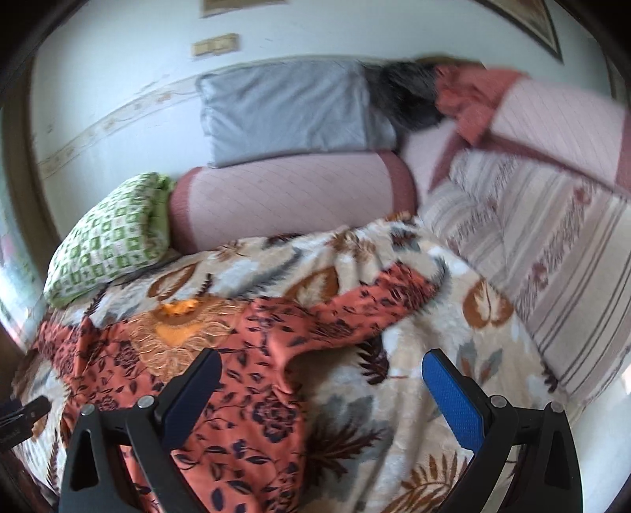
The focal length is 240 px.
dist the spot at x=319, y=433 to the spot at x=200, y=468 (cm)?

16.3 centimetres

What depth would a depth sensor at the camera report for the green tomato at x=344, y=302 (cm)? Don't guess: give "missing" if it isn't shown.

missing

